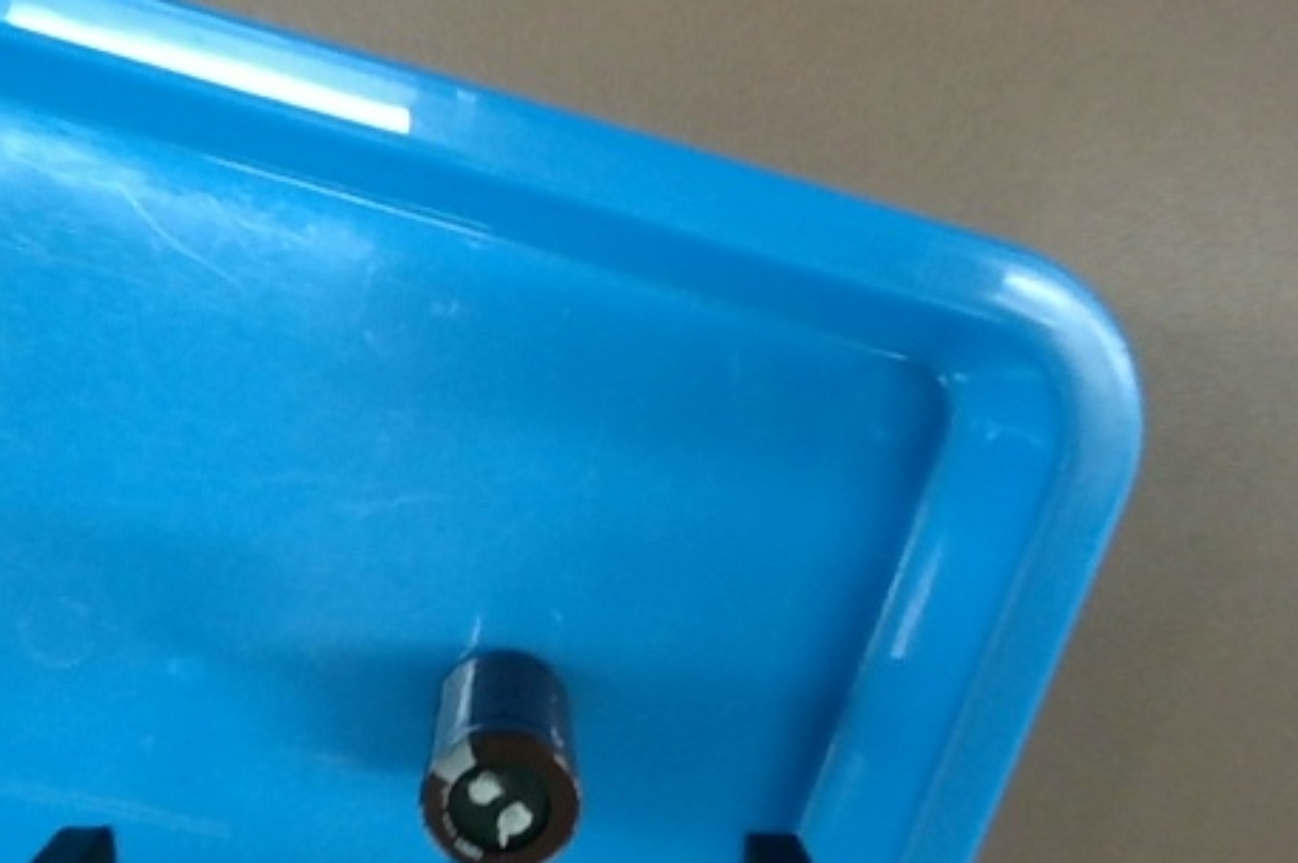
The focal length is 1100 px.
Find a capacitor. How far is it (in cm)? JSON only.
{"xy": [498, 796], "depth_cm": 20.4}
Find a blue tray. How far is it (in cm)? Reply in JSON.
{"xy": [100, 378], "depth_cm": 23.0}
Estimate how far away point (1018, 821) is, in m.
0.250
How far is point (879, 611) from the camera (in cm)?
23.7
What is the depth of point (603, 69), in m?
0.216
